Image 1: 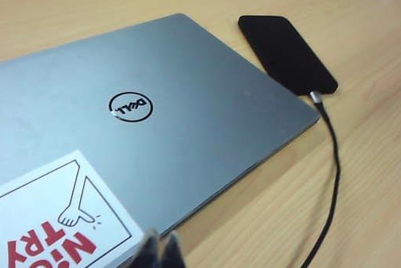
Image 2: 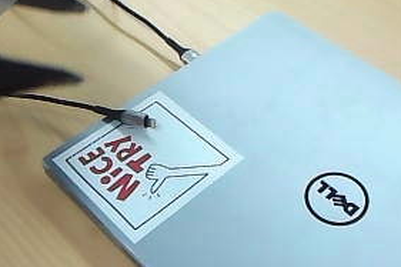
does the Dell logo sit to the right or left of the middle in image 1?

left

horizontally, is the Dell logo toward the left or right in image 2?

right

